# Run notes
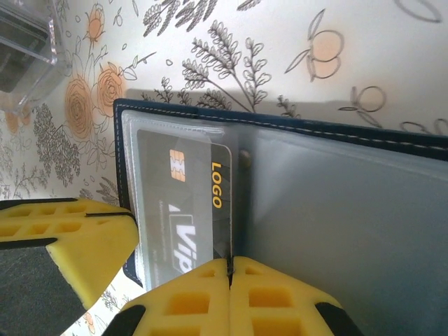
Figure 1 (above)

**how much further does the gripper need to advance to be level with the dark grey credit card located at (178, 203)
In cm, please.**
2.1 centimetres.

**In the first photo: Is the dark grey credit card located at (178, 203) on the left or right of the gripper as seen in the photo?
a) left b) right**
a) left

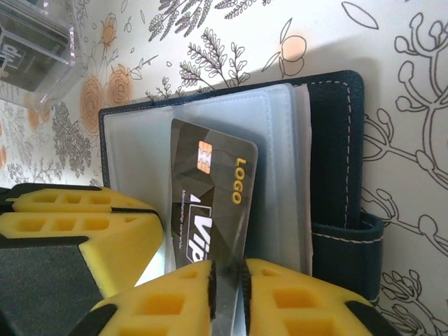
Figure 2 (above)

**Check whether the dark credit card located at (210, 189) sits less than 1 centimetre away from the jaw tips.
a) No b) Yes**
a) No

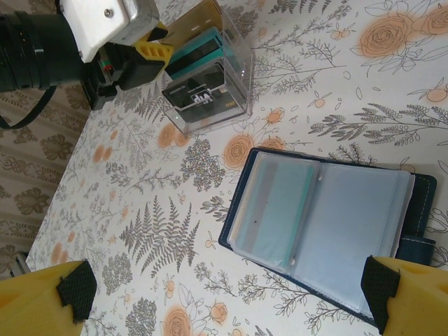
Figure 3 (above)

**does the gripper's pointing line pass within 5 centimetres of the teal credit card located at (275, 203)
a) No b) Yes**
a) No

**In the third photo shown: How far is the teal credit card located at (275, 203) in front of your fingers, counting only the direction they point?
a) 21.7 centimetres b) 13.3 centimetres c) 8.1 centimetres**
b) 13.3 centimetres

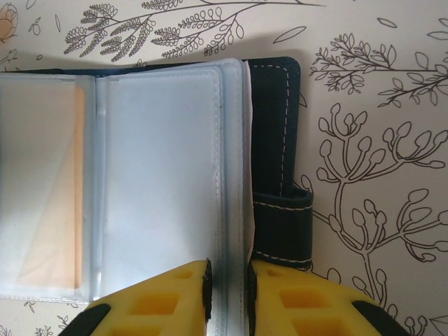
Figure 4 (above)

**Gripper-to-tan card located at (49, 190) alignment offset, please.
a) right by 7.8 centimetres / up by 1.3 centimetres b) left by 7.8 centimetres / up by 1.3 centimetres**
b) left by 7.8 centimetres / up by 1.3 centimetres

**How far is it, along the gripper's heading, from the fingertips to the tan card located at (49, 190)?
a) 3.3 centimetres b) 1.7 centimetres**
a) 3.3 centimetres

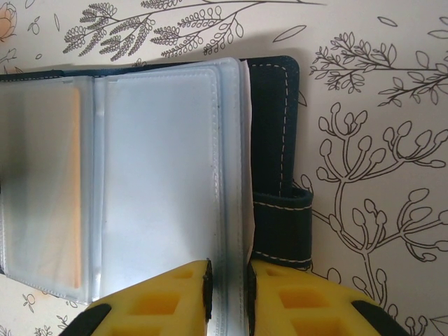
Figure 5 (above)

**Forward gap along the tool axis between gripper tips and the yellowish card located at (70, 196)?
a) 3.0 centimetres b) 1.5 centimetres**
a) 3.0 centimetres

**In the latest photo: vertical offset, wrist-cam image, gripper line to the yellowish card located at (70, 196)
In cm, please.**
Up by 1.2 centimetres.

